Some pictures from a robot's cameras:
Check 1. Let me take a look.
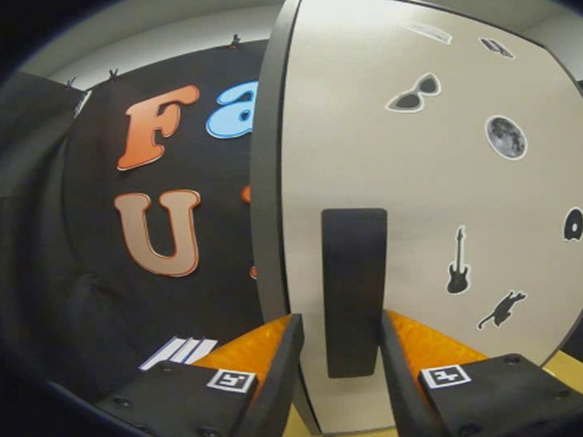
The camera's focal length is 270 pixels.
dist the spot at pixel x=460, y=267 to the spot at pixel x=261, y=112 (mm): 169
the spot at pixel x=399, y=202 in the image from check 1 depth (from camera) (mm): 147
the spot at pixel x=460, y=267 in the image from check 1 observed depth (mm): 150
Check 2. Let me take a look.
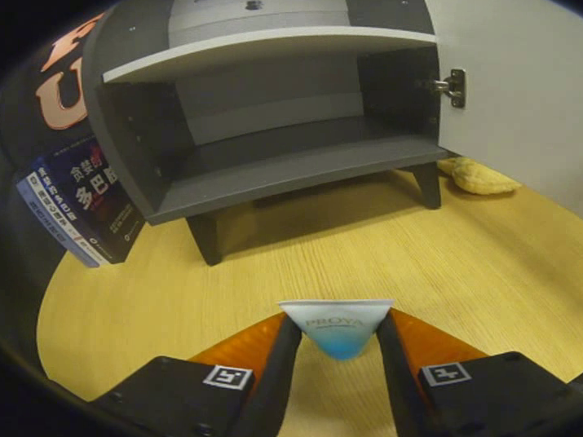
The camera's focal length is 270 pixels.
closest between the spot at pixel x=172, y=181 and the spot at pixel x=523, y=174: spot at pixel x=523, y=174
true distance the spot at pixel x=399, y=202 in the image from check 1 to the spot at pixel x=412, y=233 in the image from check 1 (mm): 24
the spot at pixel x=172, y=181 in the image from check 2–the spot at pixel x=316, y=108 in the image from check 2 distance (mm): 370
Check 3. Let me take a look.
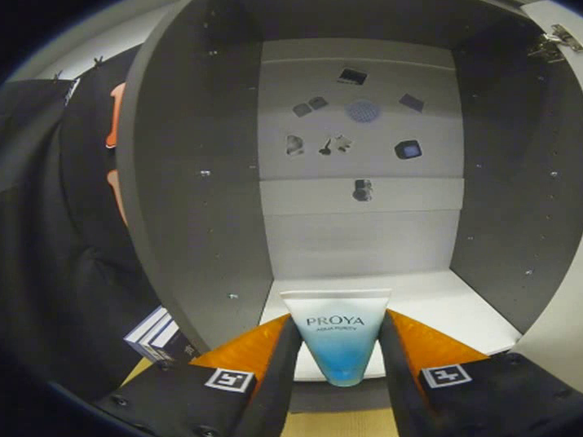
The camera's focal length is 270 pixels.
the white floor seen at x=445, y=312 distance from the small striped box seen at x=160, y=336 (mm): 504
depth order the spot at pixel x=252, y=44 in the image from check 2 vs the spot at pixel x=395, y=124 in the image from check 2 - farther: spot at pixel x=395, y=124 in the image from check 2
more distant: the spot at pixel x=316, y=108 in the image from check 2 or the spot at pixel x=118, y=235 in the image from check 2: spot at pixel x=316, y=108 in the image from check 2
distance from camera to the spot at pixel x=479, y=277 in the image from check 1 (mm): 151
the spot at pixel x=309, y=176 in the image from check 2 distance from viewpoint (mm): 314
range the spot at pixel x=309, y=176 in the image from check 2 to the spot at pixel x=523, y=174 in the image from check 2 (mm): 275
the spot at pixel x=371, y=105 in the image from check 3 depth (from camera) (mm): 411
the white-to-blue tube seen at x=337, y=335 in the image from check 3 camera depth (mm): 130
